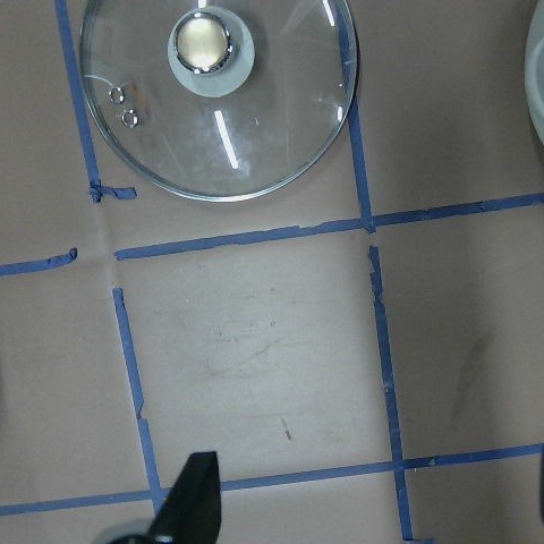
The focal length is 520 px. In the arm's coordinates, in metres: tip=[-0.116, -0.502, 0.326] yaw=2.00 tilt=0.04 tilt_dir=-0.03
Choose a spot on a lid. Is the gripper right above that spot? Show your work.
Lid: at (231, 126)
Spot straight below the gripper: (354, 287)
Offset right in the image: about -0.108 m
Offset up in the image: about 0.146 m
Image right, in the arm's axes = (cos(yaw), sin(yaw)) = (cos(2.00), sin(2.00)) = (-0.416, 0.909)
Image up, in the arm's axes = (-sin(yaw), cos(yaw)) = (-0.909, -0.416)
Move = offset right * image right + offset up * image up = -0.108 * (-0.416, 0.909) + 0.146 * (-0.909, -0.416) = (-0.088, -0.159) m
New position = tip + move = (-0.116, -0.502) + (-0.088, -0.159) = (-0.204, -0.661) m
Length of the move = sqrt((-0.088)^2 + (-0.159)^2) = 0.182 m
Lined up (within 0.02 m)? 0.182 >= 0.02, so no
